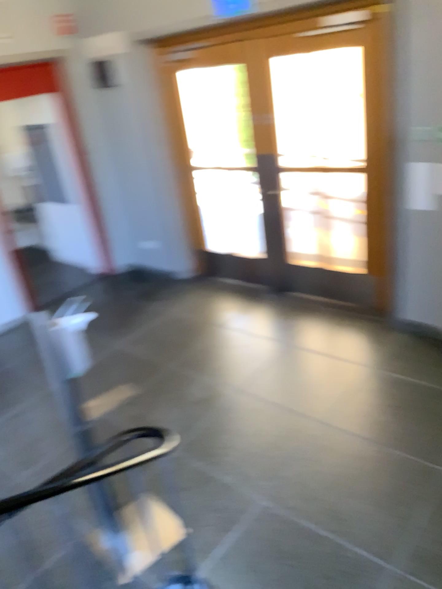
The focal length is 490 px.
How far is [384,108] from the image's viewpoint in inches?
133

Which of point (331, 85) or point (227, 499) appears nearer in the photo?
point (227, 499)

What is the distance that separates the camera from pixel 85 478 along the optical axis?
289 cm

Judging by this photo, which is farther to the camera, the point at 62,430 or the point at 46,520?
the point at 62,430

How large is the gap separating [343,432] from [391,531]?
0.70 metres

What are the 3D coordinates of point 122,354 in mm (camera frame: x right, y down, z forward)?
(-832, 563, 4199)

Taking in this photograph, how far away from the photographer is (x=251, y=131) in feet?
14.0

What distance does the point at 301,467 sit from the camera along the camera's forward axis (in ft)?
9.18

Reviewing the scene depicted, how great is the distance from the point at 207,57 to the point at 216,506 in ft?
11.6

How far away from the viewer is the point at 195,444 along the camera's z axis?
3.11m

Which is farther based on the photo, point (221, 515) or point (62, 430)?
point (62, 430)

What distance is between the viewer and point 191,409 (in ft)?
11.2

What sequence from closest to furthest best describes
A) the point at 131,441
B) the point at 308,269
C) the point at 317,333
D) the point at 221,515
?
1. the point at 221,515
2. the point at 131,441
3. the point at 317,333
4. the point at 308,269

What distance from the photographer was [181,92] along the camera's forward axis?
15.1ft

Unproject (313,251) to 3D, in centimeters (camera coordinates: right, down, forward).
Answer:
(83, -33, 441)

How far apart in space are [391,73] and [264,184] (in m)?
1.46

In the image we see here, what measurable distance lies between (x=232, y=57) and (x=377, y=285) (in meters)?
2.23

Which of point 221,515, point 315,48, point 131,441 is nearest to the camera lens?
point 221,515

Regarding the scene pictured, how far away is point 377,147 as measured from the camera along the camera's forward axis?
11.7 feet

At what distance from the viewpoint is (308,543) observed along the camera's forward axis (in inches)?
93.4

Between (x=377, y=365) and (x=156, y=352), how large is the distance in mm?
1774

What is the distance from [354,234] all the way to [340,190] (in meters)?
0.38

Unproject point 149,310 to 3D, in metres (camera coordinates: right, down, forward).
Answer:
(-0.70, 0.23, 4.94)
